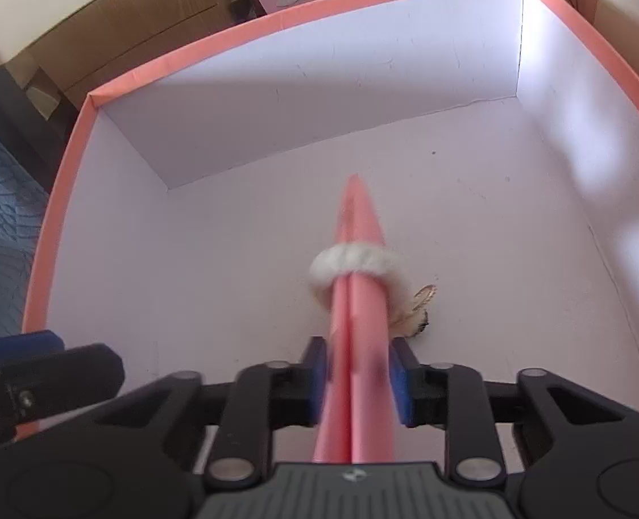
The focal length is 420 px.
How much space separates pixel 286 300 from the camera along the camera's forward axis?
0.834 feet

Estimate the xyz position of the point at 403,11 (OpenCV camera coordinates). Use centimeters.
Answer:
(4.9, -15.2, 22.2)

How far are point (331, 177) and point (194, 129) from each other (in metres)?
0.102

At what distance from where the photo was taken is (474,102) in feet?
0.935

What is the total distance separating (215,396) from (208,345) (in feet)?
0.572

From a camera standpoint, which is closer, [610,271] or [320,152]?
[610,271]

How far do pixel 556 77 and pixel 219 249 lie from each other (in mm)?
248

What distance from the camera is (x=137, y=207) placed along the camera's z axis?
0.271 meters

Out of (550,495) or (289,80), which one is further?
(289,80)

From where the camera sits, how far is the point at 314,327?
242 millimetres

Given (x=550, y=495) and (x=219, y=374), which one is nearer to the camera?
(x=550, y=495)

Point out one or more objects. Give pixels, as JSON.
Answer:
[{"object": "white fluffy band", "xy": [349, 265]}, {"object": "pink card", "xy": [358, 236]}, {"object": "small gold charm", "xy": [420, 302]}]

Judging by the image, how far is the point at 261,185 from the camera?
29.4 cm

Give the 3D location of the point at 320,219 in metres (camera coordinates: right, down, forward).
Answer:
(0.000, -0.026, 0.273)

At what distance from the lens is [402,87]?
27.1cm

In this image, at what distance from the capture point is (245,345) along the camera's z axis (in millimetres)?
247

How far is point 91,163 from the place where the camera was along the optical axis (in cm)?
22.6

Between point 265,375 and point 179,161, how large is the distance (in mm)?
242
